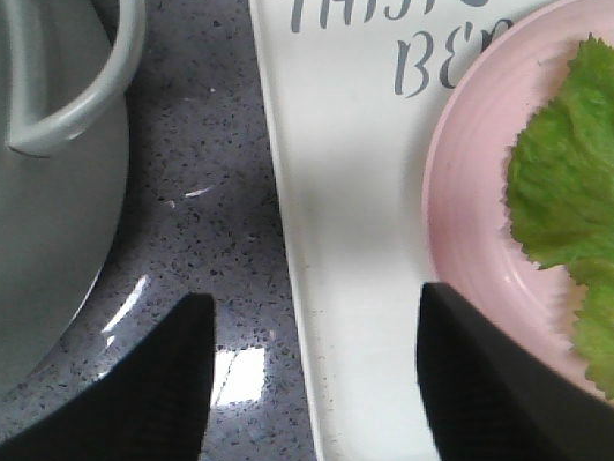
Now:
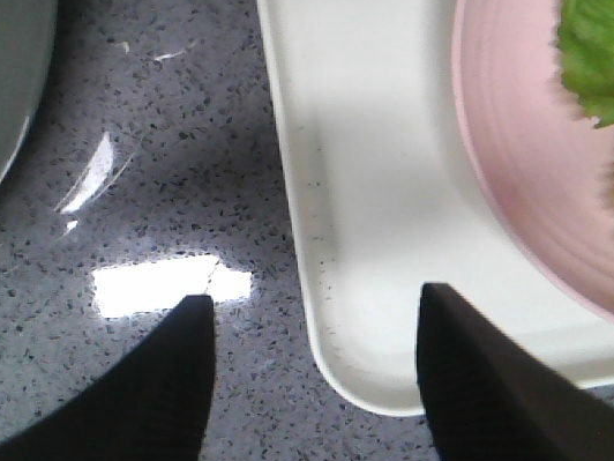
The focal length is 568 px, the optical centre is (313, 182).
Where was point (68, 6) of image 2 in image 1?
[130, 173]
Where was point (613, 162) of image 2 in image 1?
[558, 294]
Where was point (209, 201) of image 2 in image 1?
[233, 325]
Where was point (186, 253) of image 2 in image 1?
hidden
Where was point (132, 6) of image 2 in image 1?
[178, 173]
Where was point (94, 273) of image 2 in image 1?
hidden
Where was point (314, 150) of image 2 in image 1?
[318, 285]
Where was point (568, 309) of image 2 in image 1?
hidden
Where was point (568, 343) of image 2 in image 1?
hidden
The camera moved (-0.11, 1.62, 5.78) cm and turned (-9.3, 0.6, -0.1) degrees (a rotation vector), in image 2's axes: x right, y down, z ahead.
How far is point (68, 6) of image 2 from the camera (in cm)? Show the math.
Same point in image 1: (130, 173)
Lens distortion: small
With the camera's turn undone = (130, 173) rotated by (9.3, -0.6, 0.1) degrees = (121, 79)
Parallax in y = 79 − 6 = 73 px
Pixels from centre = 79 − 182 = -103 px
Depth = (focal length × move down − pixels from centre × move ahead) / parallax = (568 × 1.62 − (-103) × 5.78) / 73 = (920.16 − (-595.34)) / 73 = 1515.5 / 73 = 20.8 cm
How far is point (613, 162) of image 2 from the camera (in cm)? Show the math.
Same point in image 1: (558, 294)
Lens distortion: small
With the camera's turn undone = (558, 294) rotated by (9.3, -0.6, 0.1) degrees = (546, 201)
Parallax in x = 546 − 613 = -67 px
Pixels from centre = 546 − 313 = 233 px
Depth = (focal length × move right − pixels from centre × move ahead) / parallax = (568 × (-0.11) − 233 × 5.78) / (-67) = (-62.48 − 1346.74) / (-67) = -1409.22 / (-67) = 21.0 cm
